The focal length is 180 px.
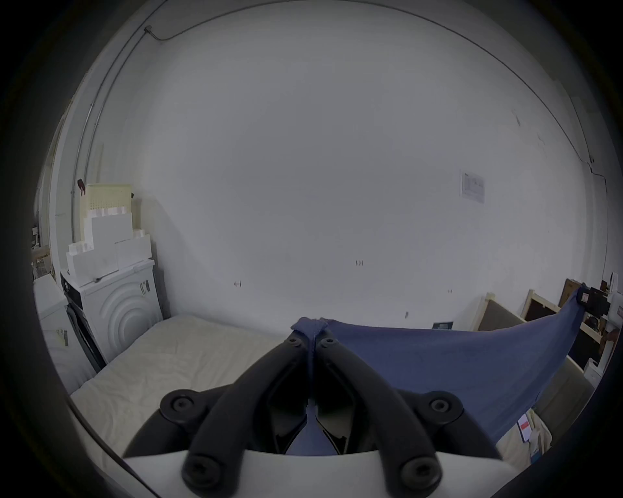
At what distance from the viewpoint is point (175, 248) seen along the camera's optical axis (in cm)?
97.8

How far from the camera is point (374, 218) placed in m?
0.850

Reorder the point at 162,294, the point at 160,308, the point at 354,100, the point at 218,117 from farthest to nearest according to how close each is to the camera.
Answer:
the point at 162,294, the point at 160,308, the point at 218,117, the point at 354,100

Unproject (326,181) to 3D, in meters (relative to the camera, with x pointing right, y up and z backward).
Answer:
(0.068, 0.324, -0.836)

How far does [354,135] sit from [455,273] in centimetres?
95.1

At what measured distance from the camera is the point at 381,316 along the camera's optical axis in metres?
0.940

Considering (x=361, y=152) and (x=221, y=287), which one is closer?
(x=361, y=152)

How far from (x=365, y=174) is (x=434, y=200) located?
39.6 centimetres

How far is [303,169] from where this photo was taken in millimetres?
833

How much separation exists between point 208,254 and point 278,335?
0.624m

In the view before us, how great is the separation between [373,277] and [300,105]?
0.978m

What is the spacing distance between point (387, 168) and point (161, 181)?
1385 mm

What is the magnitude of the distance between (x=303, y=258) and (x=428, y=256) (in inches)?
26.42

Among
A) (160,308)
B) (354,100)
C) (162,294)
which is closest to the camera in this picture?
(354,100)

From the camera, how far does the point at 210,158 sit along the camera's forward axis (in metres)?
0.853

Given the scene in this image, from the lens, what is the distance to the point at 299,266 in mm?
925

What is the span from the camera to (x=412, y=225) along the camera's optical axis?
2.752 feet

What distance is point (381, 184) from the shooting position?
0.816 metres

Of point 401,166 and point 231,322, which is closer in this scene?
point 401,166

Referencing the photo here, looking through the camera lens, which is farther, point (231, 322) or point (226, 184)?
point (231, 322)

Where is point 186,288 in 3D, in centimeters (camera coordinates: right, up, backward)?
(-83.1, -25.6, -102.2)

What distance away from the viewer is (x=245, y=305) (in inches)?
39.26

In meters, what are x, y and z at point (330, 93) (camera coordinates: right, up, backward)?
(0.095, 0.820, -0.734)
